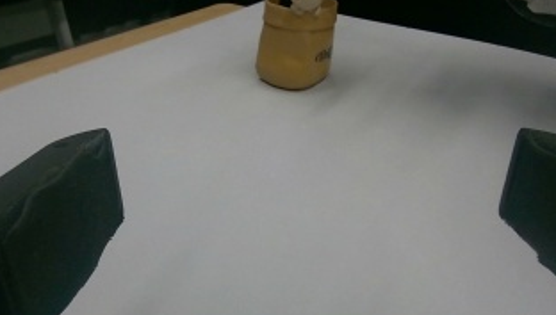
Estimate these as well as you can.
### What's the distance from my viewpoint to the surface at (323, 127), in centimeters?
33.7 centimeters

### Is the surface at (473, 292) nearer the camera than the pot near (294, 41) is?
yes

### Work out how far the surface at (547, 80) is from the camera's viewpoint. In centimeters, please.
45.2 centimeters

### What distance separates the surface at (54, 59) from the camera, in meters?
0.475 meters

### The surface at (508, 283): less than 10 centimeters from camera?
no

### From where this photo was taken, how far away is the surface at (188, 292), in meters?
0.197 meters

